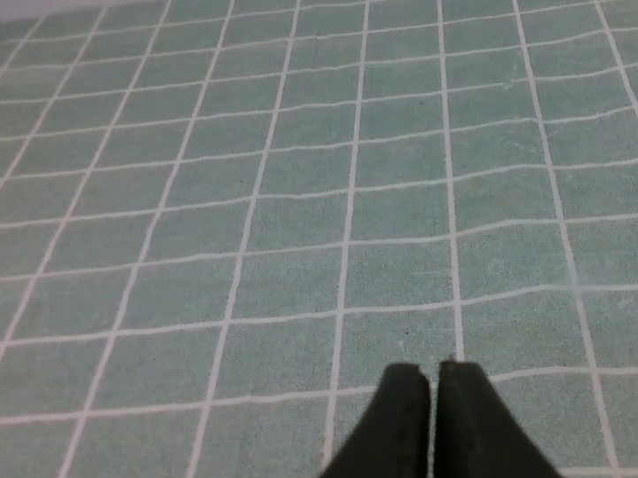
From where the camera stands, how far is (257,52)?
0.492 m

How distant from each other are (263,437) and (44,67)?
1.092ft

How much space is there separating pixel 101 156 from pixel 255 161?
0.086m

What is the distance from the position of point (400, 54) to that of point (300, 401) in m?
0.242

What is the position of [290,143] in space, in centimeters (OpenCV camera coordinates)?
(-1.4, -4.9, 41.5)

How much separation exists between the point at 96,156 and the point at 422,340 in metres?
0.223

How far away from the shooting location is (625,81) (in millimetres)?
398

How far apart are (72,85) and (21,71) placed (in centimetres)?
4.7

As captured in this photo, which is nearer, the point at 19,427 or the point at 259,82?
the point at 19,427

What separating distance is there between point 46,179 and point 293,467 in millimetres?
231

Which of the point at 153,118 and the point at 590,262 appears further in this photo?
the point at 153,118

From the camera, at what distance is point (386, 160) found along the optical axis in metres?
0.388

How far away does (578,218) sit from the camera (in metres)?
0.332

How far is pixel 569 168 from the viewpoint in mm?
357

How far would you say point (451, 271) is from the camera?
1.062ft

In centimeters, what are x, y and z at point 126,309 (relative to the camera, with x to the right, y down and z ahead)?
(-7.9, 2.9, 34.6)

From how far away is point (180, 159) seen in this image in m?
0.422

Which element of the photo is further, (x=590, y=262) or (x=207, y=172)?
(x=207, y=172)

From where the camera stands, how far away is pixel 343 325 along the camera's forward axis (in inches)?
12.38

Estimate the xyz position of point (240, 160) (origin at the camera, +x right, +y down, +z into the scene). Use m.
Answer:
(-0.039, -0.039, 0.411)

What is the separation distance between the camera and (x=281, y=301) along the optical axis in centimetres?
33.1
